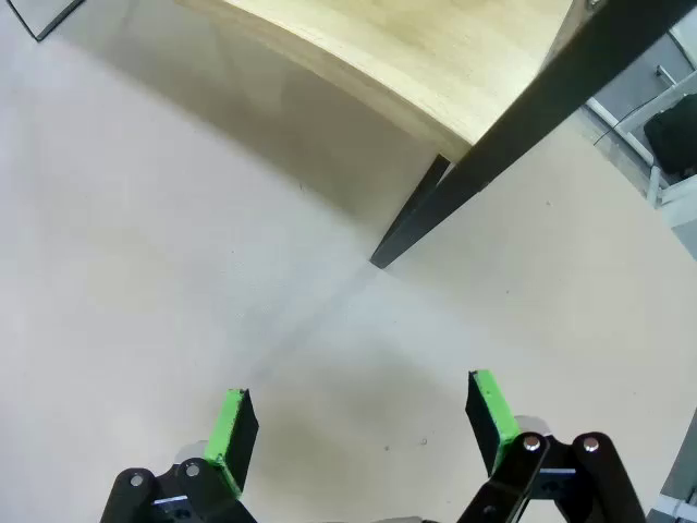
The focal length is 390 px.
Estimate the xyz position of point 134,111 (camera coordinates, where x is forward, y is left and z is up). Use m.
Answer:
(0.258, 0.168, 0.124)

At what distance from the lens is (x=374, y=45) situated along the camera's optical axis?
0.351 ft

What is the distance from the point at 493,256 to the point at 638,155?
4.643 feet

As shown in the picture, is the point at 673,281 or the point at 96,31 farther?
the point at 673,281

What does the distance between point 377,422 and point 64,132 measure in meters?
0.331

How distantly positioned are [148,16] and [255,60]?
0.127m

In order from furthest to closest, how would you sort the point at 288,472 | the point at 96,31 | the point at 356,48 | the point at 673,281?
1. the point at 673,281
2. the point at 96,31
3. the point at 288,472
4. the point at 356,48

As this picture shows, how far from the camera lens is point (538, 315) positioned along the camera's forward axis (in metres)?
0.272

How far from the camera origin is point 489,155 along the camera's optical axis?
0.335 ft

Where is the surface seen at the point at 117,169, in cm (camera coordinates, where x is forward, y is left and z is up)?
(25.0, 17.2, 7.4)

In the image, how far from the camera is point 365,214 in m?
0.267

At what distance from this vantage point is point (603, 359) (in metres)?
0.275

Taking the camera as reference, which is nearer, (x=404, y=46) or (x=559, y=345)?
(x=404, y=46)

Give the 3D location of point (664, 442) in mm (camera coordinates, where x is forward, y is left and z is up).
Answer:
(272, -319, -175)

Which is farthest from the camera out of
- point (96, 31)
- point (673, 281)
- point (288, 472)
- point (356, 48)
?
point (673, 281)

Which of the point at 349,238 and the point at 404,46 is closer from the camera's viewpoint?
the point at 404,46

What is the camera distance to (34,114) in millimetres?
246

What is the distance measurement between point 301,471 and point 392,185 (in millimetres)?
206

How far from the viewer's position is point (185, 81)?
0.876ft

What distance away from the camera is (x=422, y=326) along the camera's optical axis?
0.260 m

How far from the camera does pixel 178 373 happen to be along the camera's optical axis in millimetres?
235

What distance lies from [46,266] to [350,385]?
241 mm

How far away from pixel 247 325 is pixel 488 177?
0.184 metres
